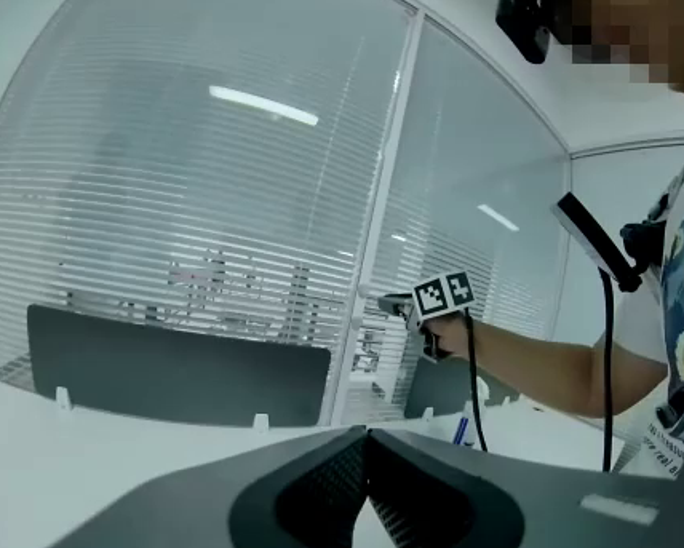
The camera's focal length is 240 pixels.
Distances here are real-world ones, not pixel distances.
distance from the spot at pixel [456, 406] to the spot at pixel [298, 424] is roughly 62.1 cm
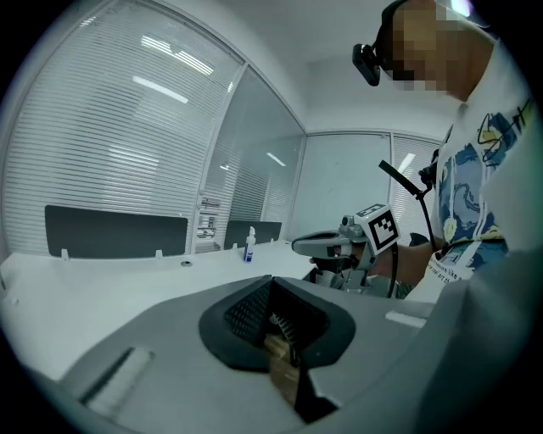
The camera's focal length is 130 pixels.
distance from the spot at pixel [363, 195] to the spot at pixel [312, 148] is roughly 94.5 cm
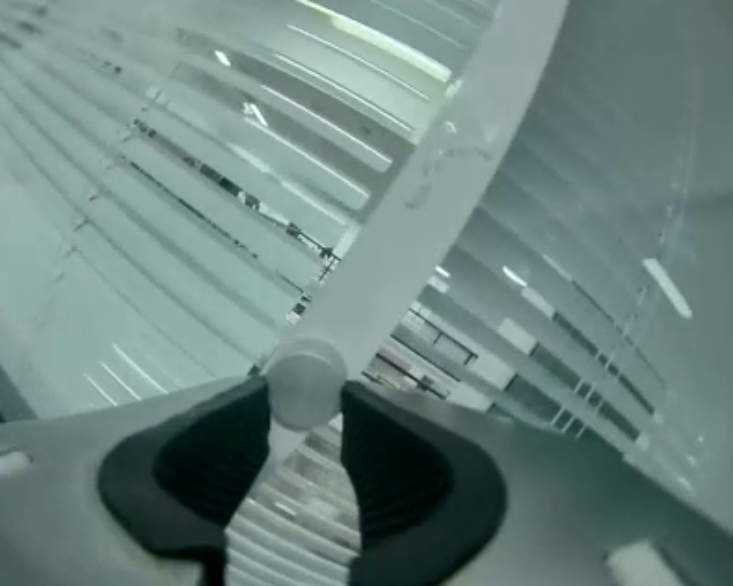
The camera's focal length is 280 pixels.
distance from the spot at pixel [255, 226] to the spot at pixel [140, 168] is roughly 8.0 cm
